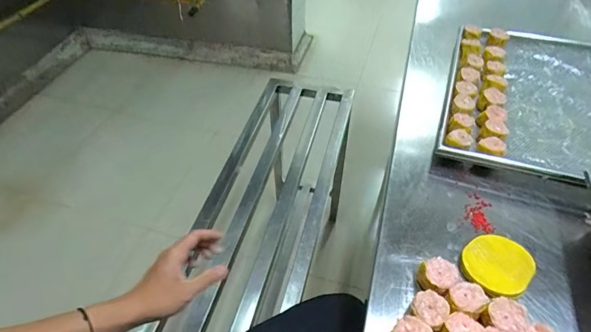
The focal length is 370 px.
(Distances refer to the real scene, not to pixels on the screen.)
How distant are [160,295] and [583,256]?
1.756 feet

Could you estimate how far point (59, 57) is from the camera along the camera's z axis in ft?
6.694

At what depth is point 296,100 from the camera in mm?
1059

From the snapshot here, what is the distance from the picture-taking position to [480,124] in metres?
0.601

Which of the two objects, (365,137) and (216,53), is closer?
(365,137)

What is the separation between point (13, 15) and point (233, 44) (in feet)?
3.719

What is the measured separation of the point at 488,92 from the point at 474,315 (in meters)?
0.406

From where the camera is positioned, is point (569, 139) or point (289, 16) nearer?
point (569, 139)

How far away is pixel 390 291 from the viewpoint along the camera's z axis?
0.440 meters

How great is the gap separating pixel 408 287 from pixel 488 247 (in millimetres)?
117

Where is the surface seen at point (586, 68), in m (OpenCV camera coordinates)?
(0.567, -0.191, 0.724)

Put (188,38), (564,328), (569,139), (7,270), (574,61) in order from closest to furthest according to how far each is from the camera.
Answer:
1. (564,328)
2. (569,139)
3. (574,61)
4. (7,270)
5. (188,38)

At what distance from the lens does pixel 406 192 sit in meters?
0.537

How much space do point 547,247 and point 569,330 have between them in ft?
0.349

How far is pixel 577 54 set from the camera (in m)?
0.746

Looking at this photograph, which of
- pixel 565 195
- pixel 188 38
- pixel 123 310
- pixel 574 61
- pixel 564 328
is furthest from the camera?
pixel 188 38

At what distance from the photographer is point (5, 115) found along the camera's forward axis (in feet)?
5.816

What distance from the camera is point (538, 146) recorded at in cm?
59.1

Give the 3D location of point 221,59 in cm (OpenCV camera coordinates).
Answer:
(-49.6, -70.9, 247.6)

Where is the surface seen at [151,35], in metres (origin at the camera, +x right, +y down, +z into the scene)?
(-0.864, -0.786, 2.230)

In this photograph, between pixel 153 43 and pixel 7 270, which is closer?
pixel 7 270

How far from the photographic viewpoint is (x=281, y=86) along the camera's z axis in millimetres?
1072

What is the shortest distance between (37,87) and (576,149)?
7.773 ft
